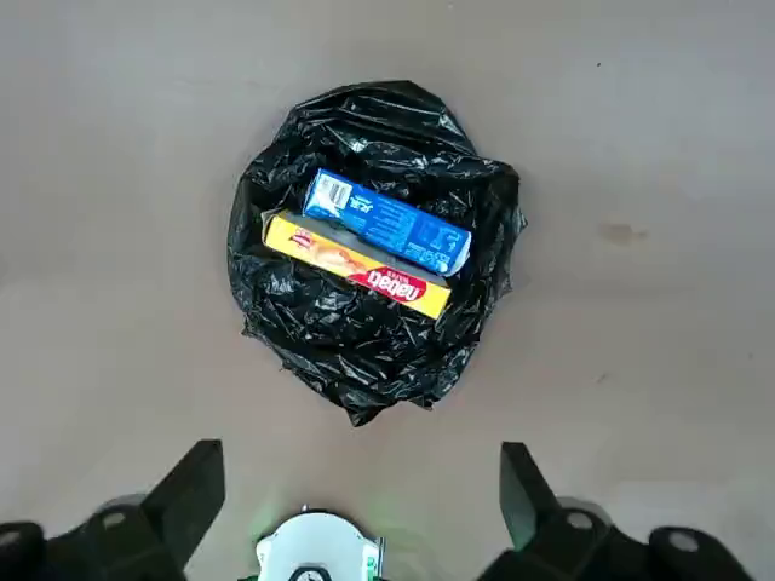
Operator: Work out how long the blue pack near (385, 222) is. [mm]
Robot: around 186mm
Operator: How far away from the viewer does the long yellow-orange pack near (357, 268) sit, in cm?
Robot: around 48.1cm
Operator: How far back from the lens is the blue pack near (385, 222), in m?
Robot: around 0.500m
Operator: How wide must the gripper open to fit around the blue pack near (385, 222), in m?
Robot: around 0.055m
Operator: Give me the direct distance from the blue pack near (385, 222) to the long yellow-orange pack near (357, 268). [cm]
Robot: around 6.1cm
